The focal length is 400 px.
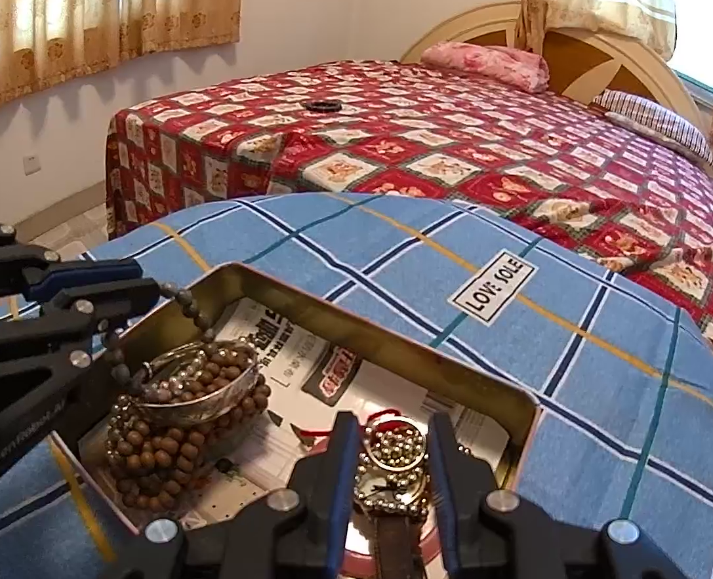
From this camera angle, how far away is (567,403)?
0.218 meters

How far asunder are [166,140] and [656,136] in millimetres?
1825

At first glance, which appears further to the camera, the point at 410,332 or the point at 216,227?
the point at 216,227

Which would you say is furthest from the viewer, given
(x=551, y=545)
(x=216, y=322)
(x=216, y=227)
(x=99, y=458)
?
(x=216, y=227)

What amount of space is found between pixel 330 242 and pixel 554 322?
190 mm

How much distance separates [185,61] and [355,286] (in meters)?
2.087

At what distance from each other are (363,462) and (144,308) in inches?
4.72

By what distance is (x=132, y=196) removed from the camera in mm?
1035

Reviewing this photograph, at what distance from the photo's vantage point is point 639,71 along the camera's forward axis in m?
1.468

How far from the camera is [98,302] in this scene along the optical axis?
0.133 metres

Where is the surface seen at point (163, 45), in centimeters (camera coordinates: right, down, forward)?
(-93.7, -117.8, 150.3)

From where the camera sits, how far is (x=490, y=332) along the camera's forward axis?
0.266 m

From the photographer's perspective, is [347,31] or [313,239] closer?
[313,239]

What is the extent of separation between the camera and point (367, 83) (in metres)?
1.210

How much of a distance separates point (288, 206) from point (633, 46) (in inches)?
85.01

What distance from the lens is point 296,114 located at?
0.758 metres

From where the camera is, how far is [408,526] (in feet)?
0.468

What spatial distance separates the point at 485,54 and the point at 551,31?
49.2cm

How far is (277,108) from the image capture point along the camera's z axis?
0.801 meters

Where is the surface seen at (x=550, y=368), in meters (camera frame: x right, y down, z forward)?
(0.129, 0.051, 0.241)

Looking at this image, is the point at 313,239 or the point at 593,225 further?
the point at 593,225

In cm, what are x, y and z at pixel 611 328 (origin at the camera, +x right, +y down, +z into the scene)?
(19.8, 2.7, 26.8)

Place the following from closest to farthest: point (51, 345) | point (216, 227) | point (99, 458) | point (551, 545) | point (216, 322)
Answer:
point (551, 545), point (51, 345), point (99, 458), point (216, 322), point (216, 227)
